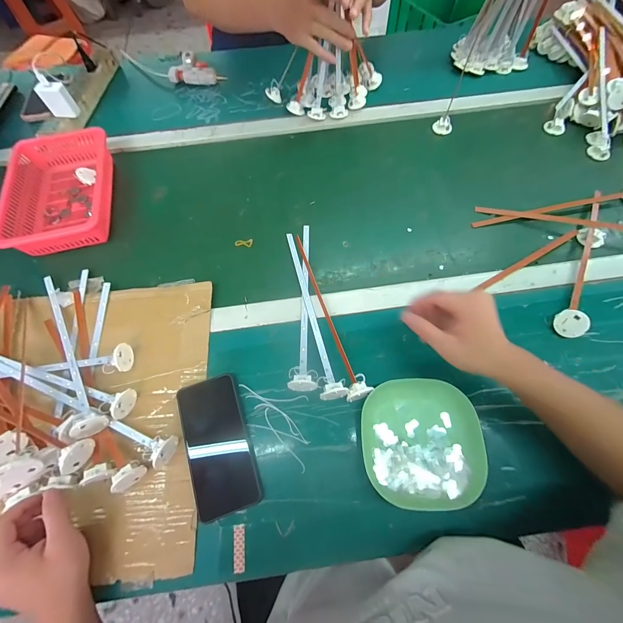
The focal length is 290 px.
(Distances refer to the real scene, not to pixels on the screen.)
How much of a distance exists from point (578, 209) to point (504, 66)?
0.436 meters

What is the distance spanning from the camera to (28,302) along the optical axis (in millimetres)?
477

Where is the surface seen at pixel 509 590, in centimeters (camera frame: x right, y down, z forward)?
(15.5, 21.9, 23.0)

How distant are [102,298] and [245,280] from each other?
0.228 metres

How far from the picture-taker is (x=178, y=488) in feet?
1.208

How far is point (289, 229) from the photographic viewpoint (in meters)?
0.528

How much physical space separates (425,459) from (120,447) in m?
0.392

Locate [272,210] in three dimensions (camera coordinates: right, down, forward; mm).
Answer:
(-73, -187, 545)

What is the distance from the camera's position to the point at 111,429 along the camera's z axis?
1.265 feet

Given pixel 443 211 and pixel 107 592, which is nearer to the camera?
pixel 107 592

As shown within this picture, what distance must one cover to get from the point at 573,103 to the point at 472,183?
30.4 centimetres

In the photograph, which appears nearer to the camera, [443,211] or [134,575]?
[134,575]

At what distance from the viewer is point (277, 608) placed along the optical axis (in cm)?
43.5

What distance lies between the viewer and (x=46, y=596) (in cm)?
29.3

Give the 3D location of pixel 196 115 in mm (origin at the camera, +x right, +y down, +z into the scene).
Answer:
(-262, -446, 667)

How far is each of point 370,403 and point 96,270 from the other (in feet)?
1.663

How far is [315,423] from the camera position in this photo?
391mm

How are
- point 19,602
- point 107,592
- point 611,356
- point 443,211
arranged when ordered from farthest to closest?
point 443,211
point 611,356
point 107,592
point 19,602

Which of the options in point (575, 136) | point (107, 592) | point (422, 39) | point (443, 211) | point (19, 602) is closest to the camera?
point (19, 602)

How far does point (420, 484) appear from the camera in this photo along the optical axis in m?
0.358

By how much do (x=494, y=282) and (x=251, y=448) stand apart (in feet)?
1.443

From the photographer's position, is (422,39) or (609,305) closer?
(609,305)

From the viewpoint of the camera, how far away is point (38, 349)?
1.466 feet
